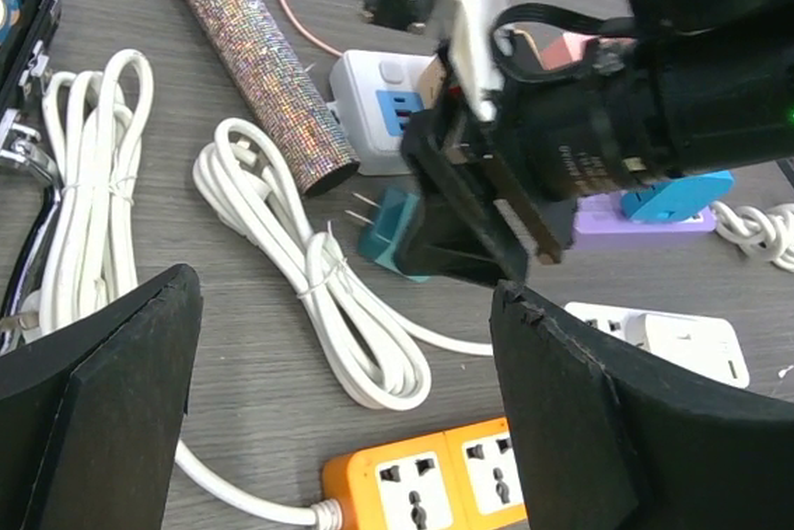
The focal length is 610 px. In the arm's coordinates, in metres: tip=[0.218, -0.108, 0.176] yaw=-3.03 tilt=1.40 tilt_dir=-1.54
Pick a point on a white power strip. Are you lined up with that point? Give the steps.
White power strip: pixel (373, 76)
Going straight down, the gripper lands at: (204, 415)
Gap right in the image ≈ 0.076 m
Gap up in the image ≈ 0.207 m
Image right, in the arm's axes = (cos(yaw), sin(yaw)) = (cos(-3.03), sin(-3.03)) = (-0.994, -0.111)
Image up, in the arm's axes = (-sin(yaw), cos(yaw)) = (0.111, -0.994)
Move = gap right · image right + gap up · image up = 0.076 · (-0.994, -0.111) + 0.207 · (0.111, -0.994) = (-0.053, -0.214) m
Target = tip + move = (0.218, -0.108) + (-0.053, -0.214) = (0.165, -0.322) m
Length of the move = √((-0.053)² + (-0.214)²) = 0.220 m
Lined up (within 0.02 m)? 0.220 ≥ 0.02, so no
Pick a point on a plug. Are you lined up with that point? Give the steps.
Plug: pixel (385, 226)
Going straight down, the gripper lands at: (204, 415)
Gap right in the image ≈ 0.083 m
Gap up in the image ≈ 0.103 m
Image right, in the arm's axes = (cos(yaw), sin(yaw)) = (cos(-3.03), sin(-3.03)) = (-0.994, -0.111)
Image up, in the arm's axes = (-sin(yaw), cos(yaw)) = (0.111, -0.994)
Move = gap right · image right + gap up · image up = 0.083 · (-0.994, -0.111) + 0.103 · (0.111, -0.994) = (-0.071, -0.112) m
Target = tip + move = (0.218, -0.108) + (-0.071, -0.112) = (0.147, -0.220) m
Length of the move = √((-0.071)² + (-0.112)²) = 0.133 m
Lined up (within 0.02 m)? 0.133 ≥ 0.02, so no
